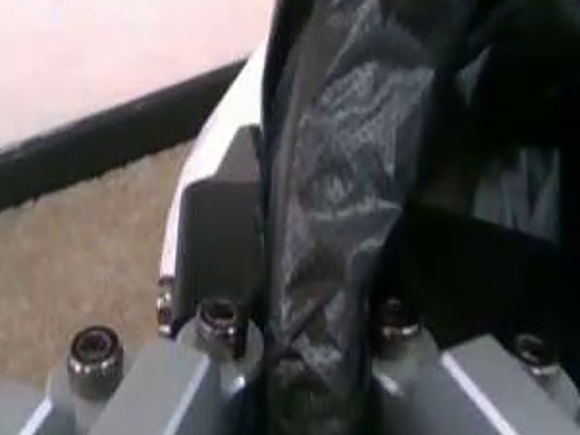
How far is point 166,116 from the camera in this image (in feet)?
1.801

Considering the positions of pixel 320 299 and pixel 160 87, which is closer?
pixel 320 299

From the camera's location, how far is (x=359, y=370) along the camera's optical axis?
0.095 metres

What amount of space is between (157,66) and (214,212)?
1.395ft

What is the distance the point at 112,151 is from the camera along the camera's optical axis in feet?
1.775

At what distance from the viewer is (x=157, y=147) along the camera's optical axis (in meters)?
0.563

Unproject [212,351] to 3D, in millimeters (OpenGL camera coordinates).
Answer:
(-12, -15, -95)

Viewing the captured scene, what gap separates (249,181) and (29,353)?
405 millimetres

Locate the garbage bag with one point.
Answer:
(372, 162)

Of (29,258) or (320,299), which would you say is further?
(29,258)

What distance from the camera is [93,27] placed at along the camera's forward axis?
468 millimetres

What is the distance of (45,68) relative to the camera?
467 millimetres

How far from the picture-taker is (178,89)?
1.781 ft

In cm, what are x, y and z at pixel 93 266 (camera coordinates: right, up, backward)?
(-16.5, -3.1, -51.0)

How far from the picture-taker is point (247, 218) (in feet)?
0.384
